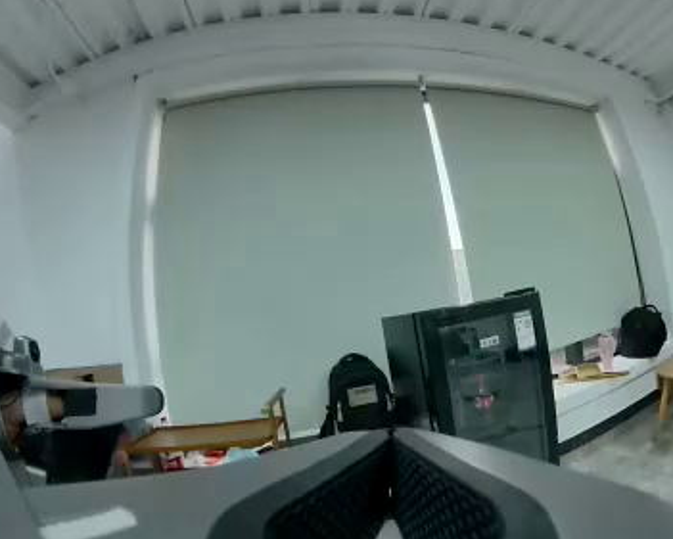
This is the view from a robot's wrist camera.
### How far from the camera would you say the surface at (392,373) is? Give it in feet.
3.1 feet

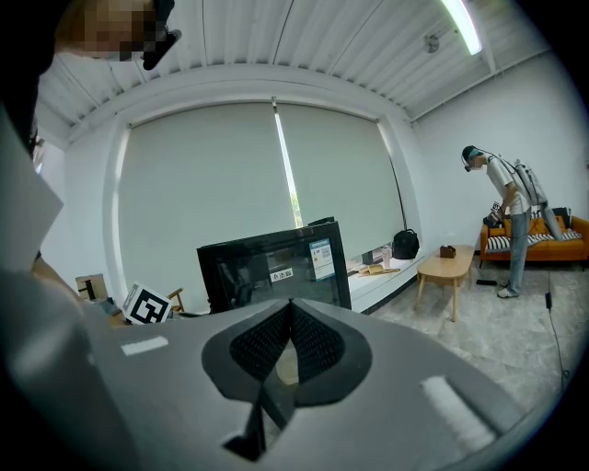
### How far from the camera would you say the surface at (263,183) is? Give it in feet.
4.0 feet

